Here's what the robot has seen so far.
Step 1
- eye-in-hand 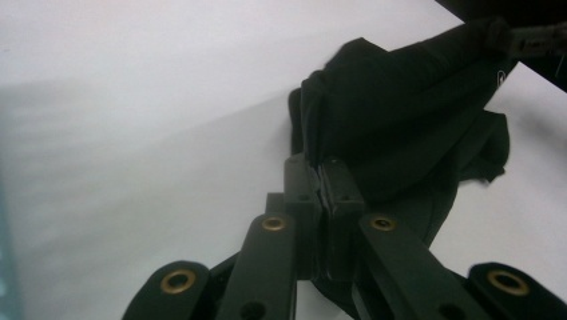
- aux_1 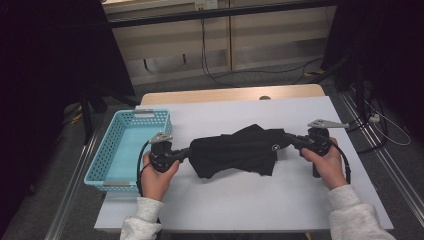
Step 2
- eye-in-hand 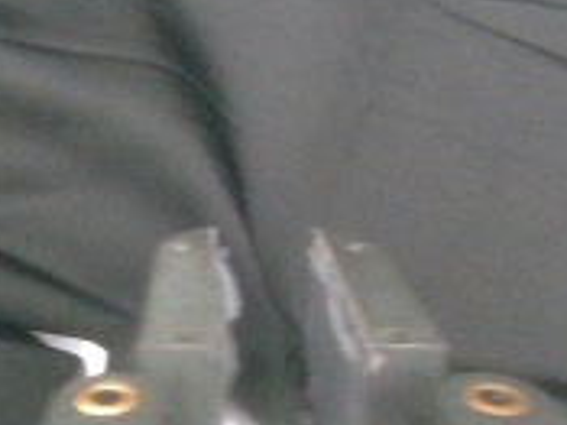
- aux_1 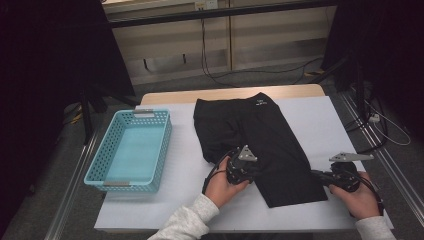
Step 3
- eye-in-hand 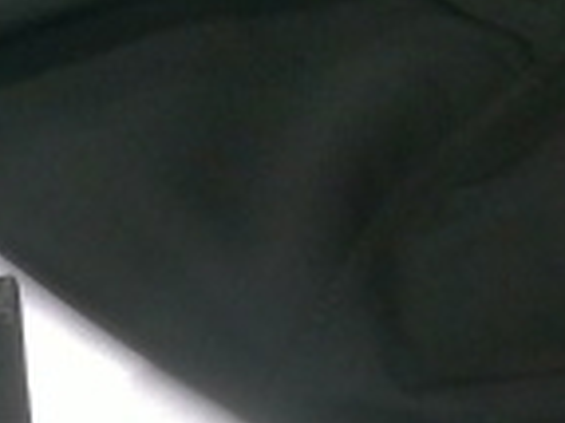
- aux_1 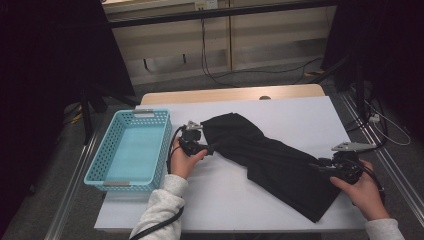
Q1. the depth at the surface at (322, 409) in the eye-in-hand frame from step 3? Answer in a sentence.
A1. Judging by eye, the surface at (322, 409) in the eye-in-hand frame from step 3 is 12.3 centimeters from the camera.

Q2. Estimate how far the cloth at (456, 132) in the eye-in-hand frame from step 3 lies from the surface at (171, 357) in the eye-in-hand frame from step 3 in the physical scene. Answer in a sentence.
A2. A straight line from the surface at (171, 357) in the eye-in-hand frame from step 3 to the cloth at (456, 132) in the eye-in-hand frame from step 3 would be 7.0 centimeters long.

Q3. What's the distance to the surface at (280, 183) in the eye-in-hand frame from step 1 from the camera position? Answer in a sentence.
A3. The surface at (280, 183) in the eye-in-hand frame from step 1 lies at roughly 20.4 centimeters from the camera.

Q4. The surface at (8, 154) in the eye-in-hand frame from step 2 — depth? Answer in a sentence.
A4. Judging by eye, the surface at (8, 154) in the eye-in-hand frame from step 2 is 16.4 centimeters from the camera.

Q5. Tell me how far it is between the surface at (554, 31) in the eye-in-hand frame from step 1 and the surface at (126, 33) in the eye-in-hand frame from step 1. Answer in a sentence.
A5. The surface at (126, 33) in the eye-in-hand frame from step 1 lies at a distance from the surface at (554, 31) in the eye-in-hand frame from step 1 of about 39.7 centimeters.

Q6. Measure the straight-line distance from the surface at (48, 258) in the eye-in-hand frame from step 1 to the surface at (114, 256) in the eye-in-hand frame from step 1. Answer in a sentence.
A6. Taking depth into account, the surface at (48, 258) in the eye-in-hand frame from step 1 and the surface at (114, 256) in the eye-in-hand frame from step 1 are 2.9 centimeters apart.

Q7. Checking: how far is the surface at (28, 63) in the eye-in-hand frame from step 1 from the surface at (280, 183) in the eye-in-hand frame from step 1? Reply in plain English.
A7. Straight-line distance, the surface at (28, 63) in the eye-in-hand frame from step 1 to the surface at (280, 183) in the eye-in-hand frame from step 1: 20.1 centimeters.

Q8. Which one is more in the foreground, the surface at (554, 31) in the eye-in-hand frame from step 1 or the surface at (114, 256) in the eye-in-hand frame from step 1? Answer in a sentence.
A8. Checking the surface at (554, 31) in the eye-in-hand frame from step 1 against the surface at (114, 256) in the eye-in-hand frame from step 1, the one with less depth is the surface at (114, 256) in the eye-in-hand frame from step 1.

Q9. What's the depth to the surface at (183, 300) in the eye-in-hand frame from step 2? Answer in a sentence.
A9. From the lens, the surface at (183, 300) in the eye-in-hand frame from step 2 is about 8.8 centimeters away.

